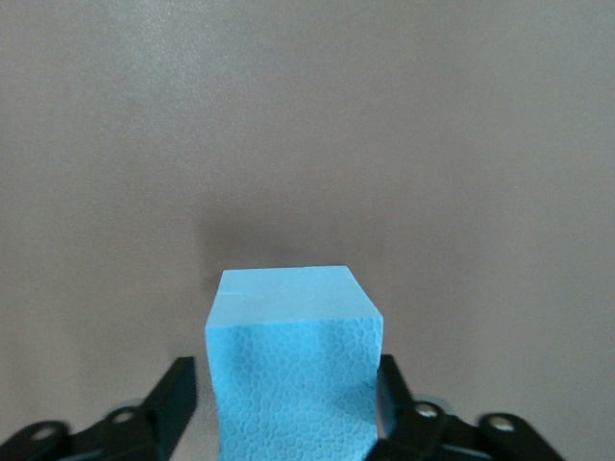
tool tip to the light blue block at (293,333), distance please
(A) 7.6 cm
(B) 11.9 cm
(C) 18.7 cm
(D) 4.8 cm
(D)
